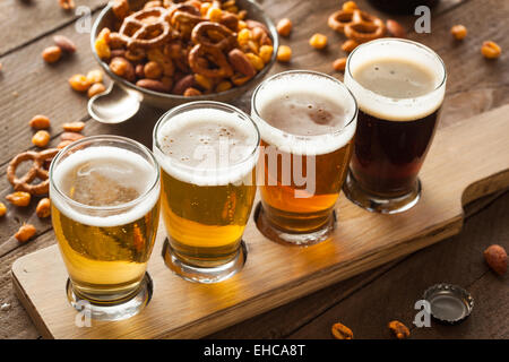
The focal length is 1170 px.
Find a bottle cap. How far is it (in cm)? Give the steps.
Position in the image: (449, 302)
Opposite edges: (424, 293), (471, 311)
Size in the image = √((471 − 424)² + (311 − 293)²) = 50 px
Physical size ≈ 3.0 cm
Depth = focal length × physical size / size in the image = 1170 × 3.0 / 50 = 70.2 cm
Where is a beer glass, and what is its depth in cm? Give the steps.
Position in the image: (106, 222)
Opposite edges: (102, 136), (111, 319)
Size in the image = √((111 − 102)² + (319 − 136)²) = 183 px
Physical size ≈ 9.9 cm
Depth = focal length × physical size / size in the image = 1170 × 9.9 / 183 = 63.3 cm
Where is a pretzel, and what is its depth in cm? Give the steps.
Position in the image: (146, 28)
Opposite edges: (120, 37), (169, 18)
Size in the image = √((169 − 120)² + (37 − 18)²) = 53 px
Physical size ≈ 3.6 cm
Depth = focal length × physical size / size in the image = 1170 × 3.6 / 53 = 79.5 cm
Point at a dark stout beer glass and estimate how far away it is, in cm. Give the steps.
Position in the image: (391, 120)
Opposite edges: (382, 210), (400, 41)
Size in the image = √((400 − 382)² + (210 − 41)²) = 170 px
Physical size ≈ 10.4 cm
Depth = focal length × physical size / size in the image = 1170 × 10.4 / 170 = 71.6 cm
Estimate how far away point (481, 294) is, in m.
0.72
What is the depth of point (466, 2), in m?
0.94
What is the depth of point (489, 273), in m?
0.74
